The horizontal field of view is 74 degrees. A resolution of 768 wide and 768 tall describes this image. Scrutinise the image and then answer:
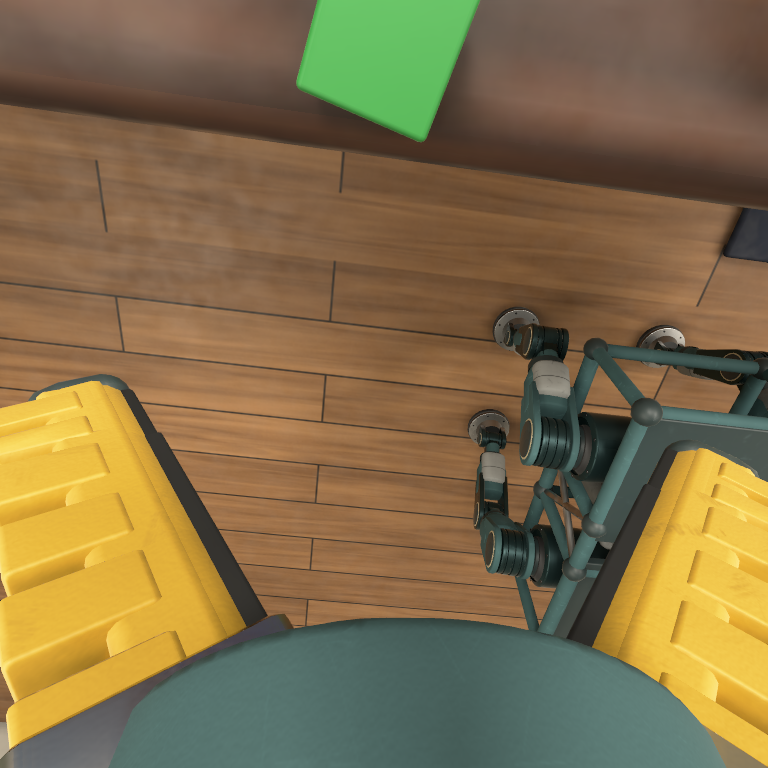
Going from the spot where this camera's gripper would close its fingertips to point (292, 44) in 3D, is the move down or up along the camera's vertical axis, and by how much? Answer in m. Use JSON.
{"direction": "up", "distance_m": 0.141}

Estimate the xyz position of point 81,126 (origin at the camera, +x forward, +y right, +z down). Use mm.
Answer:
(896, -533, -454)

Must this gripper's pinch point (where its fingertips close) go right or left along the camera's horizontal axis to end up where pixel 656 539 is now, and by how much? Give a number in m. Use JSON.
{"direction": "right", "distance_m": 0.041}

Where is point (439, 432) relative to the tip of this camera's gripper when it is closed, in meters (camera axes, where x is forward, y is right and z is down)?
(1.105, 0.130, 0.098)

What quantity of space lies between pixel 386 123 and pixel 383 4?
3.0cm

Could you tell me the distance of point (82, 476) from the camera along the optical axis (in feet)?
0.250

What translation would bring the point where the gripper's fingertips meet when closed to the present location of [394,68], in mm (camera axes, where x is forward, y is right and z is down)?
(34, 0, -112)

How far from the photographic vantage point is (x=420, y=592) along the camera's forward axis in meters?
1.513

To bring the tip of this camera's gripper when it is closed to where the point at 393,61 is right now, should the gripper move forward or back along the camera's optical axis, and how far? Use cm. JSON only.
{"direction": "forward", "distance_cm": 3.3}

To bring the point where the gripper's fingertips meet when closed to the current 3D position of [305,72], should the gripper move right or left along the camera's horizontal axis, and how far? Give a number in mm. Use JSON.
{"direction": "left", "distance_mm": 27}

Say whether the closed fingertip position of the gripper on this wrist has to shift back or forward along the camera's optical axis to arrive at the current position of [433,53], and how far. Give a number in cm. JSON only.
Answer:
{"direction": "forward", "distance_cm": 3.2}

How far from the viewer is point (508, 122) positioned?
19.8 centimetres

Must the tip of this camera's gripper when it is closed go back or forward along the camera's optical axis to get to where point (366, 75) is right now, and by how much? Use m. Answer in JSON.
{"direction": "forward", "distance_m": 0.035}

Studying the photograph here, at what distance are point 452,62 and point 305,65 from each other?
0.043 metres

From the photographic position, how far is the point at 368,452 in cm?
125.3

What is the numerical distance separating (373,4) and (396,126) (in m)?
0.031

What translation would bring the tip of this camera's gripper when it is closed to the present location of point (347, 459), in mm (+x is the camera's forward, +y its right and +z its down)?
(1147, -94, 170)

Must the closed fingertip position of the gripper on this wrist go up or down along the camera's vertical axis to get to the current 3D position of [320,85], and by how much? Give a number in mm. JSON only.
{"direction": "up", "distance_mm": 108}

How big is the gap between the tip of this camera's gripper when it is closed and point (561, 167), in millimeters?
163

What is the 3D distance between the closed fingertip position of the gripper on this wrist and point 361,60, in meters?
0.119
